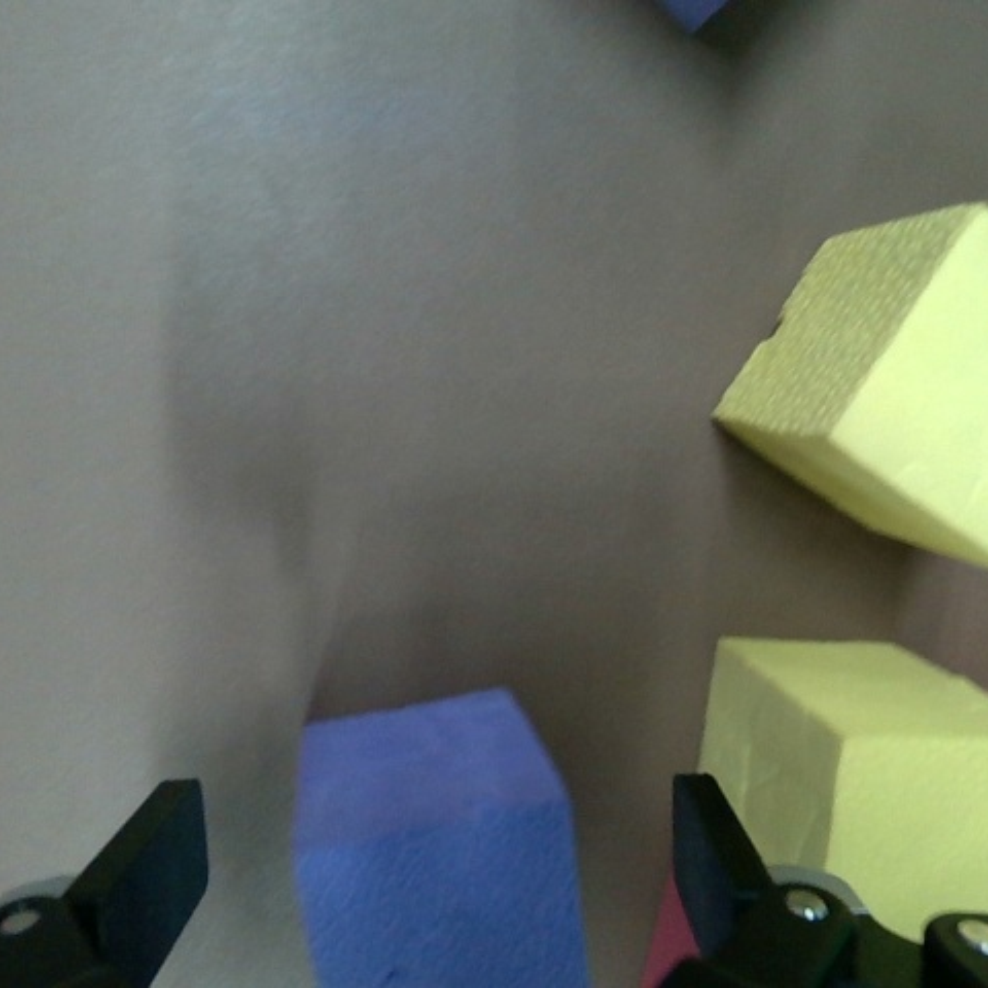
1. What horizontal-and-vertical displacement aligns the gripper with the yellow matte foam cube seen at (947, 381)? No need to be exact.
right 11 cm / up 8 cm
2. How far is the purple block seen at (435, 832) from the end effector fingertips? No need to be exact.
1 cm
